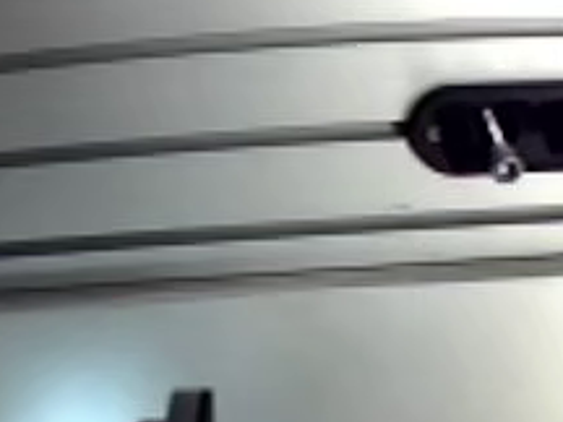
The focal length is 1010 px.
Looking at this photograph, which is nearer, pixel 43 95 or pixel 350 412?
pixel 43 95

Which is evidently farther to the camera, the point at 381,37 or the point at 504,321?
the point at 504,321

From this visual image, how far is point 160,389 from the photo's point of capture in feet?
1.76

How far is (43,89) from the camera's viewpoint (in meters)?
0.49

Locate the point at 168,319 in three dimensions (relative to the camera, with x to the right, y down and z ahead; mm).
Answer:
(-59, 56, 518)

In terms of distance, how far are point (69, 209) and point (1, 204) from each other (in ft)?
0.12

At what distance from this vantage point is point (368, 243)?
0.52m

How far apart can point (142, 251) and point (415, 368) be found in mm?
160

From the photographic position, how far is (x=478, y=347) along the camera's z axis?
21.02 inches

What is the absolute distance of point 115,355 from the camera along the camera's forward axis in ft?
1.73

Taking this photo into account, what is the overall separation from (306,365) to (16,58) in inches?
8.71

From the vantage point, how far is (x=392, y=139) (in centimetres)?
50.0

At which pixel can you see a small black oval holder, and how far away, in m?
[512, 134], 0.475 m

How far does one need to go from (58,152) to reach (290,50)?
12.8cm

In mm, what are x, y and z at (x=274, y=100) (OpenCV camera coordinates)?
(-3, -54, 491)

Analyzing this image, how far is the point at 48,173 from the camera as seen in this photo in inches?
19.73

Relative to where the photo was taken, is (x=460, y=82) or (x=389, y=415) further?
(x=389, y=415)

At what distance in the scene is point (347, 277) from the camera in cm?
51.9
